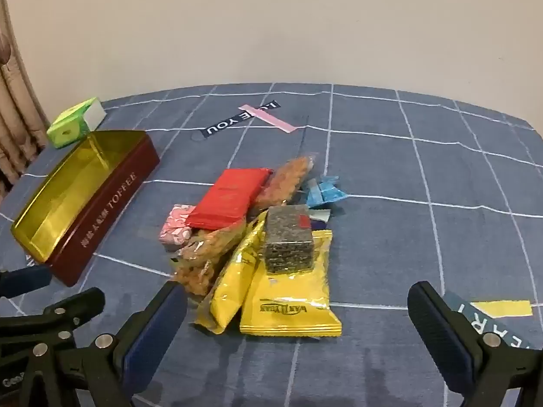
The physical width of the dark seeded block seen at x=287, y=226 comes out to 3.4cm.
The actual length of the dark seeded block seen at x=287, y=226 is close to 5.5cm.
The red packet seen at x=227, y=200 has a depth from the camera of 26.3cm.
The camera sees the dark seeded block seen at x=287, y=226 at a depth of 20.2cm.
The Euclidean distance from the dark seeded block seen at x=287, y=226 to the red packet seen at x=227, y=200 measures 9.1cm.
